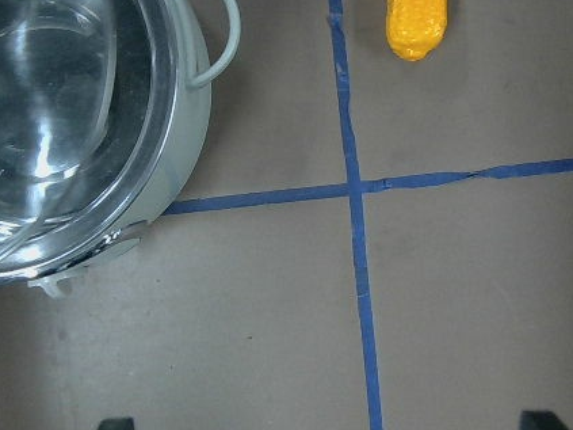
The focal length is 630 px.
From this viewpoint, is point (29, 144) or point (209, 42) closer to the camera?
point (29, 144)

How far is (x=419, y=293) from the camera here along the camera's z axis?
49.3 centimetres

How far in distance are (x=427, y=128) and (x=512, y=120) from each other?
0.214 ft

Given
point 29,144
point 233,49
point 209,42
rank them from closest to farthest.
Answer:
point 233,49 < point 29,144 < point 209,42

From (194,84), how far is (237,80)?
0.398 feet

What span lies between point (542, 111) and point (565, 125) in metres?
0.021

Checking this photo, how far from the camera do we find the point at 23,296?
1.640 feet

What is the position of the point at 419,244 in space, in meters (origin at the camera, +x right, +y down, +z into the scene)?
(0.103, 0.023, 0.490)

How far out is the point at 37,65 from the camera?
17.57 inches

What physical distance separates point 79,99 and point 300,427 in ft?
0.997

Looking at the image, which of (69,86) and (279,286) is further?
(279,286)

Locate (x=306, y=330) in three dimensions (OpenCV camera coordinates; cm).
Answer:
(1.6, 9.1, 49.7)

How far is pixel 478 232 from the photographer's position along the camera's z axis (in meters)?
0.488

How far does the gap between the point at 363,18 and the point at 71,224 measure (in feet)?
0.871

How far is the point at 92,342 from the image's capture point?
0.502m

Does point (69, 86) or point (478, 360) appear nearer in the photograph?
point (69, 86)

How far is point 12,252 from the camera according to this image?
36.8cm

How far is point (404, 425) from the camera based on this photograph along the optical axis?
1.647 ft

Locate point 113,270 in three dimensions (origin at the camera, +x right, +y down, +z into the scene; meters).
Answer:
(-0.137, 0.044, 0.496)

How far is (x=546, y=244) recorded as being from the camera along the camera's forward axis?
0.488m

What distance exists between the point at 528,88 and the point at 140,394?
0.387 meters

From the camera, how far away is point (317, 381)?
0.500 m

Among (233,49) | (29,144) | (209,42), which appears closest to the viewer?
(233,49)
